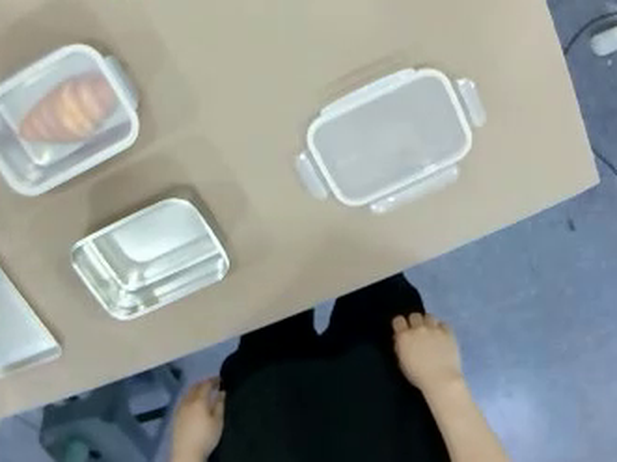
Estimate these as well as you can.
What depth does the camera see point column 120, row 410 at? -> 1.715 m
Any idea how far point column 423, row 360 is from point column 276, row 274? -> 0.227 m
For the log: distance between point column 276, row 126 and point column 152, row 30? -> 0.187 m
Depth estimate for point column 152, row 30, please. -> 0.742 m
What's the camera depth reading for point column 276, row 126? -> 0.803 m
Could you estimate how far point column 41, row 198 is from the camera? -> 0.846 m
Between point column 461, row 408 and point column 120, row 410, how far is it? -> 1.152 m
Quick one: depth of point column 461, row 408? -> 0.828 m
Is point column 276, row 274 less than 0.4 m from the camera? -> No
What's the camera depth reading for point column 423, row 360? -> 0.883 m
